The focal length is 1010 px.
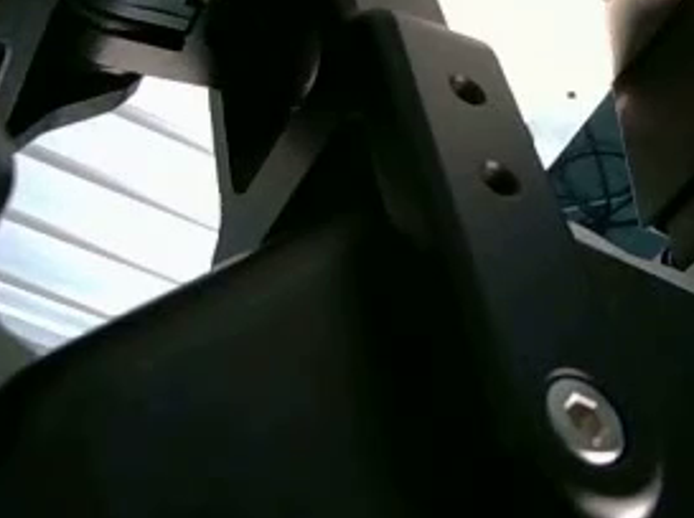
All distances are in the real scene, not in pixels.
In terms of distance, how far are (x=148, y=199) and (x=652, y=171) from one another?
1.135 feet

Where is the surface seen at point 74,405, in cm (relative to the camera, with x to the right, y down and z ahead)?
(-1.6, 0.9, 6.4)

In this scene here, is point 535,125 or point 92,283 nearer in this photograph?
point 535,125

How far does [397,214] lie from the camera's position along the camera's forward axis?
0.268ft

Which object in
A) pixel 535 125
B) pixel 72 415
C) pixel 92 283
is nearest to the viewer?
pixel 72 415

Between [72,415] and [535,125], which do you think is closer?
[72,415]

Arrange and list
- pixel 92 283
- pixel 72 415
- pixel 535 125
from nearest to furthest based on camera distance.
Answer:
1. pixel 72 415
2. pixel 535 125
3. pixel 92 283

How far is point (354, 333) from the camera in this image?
0.251ft

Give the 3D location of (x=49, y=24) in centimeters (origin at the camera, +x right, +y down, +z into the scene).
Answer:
(-3.0, -2.4, 10.6)

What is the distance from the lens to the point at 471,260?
0.073 m

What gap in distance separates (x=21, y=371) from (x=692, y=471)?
0.050 metres

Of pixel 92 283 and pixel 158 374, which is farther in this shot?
pixel 92 283

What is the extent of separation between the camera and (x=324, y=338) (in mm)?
75

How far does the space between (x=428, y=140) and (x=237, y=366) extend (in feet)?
0.078

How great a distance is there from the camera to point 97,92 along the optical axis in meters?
0.109

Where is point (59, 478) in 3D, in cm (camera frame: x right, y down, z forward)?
(-1.6, 1.2, 6.1)

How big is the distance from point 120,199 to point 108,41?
1.196 ft

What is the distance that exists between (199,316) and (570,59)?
9.8 cm

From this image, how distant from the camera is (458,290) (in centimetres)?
7.2

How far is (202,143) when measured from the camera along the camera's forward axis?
44.0 centimetres

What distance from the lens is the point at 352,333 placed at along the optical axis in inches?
3.00

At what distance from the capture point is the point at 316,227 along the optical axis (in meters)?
0.084

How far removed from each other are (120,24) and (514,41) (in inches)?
2.62
